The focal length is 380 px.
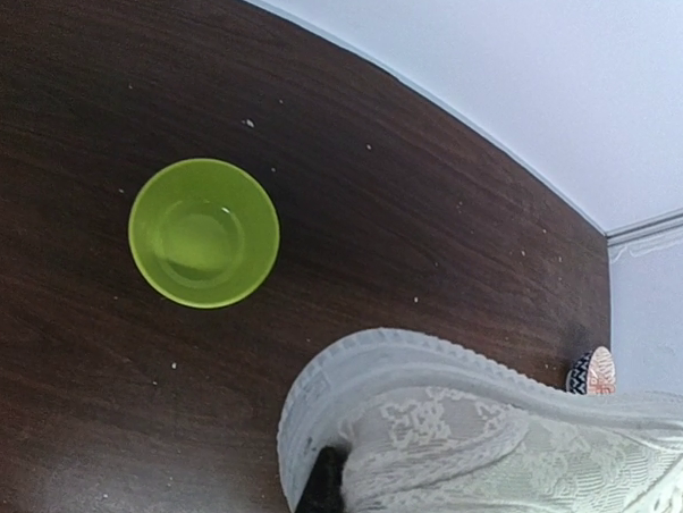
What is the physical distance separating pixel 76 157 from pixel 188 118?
112 millimetres

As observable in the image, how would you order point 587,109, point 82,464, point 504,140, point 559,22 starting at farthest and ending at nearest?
point 504,140 > point 587,109 > point 559,22 > point 82,464

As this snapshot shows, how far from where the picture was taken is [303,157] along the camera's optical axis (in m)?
0.378

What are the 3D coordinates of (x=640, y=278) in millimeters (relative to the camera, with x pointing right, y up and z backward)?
(653, -43, -658)

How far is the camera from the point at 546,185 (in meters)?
0.603

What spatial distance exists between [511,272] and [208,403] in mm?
414

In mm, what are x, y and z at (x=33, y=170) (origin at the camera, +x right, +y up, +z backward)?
(-264, 75, -249)

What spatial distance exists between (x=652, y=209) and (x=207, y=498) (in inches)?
35.00

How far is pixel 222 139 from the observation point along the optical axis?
1.120 ft

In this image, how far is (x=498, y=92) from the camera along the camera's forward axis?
486 millimetres

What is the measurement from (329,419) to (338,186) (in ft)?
1.034

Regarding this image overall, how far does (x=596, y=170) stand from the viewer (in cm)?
56.9

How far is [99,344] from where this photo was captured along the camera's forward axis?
25.1 centimetres

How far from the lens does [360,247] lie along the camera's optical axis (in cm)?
38.4

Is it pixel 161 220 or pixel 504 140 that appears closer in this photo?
pixel 161 220

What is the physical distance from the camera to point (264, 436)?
29.5 cm

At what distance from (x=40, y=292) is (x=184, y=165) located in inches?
6.11

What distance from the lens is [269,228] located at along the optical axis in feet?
0.958

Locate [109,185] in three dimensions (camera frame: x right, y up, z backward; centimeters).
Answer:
(-19.7, 6.1, -28.1)

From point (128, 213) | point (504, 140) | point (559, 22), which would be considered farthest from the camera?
point (504, 140)

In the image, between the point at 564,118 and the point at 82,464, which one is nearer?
the point at 82,464

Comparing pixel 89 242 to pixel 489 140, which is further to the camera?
pixel 489 140

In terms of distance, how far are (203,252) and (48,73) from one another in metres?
0.248
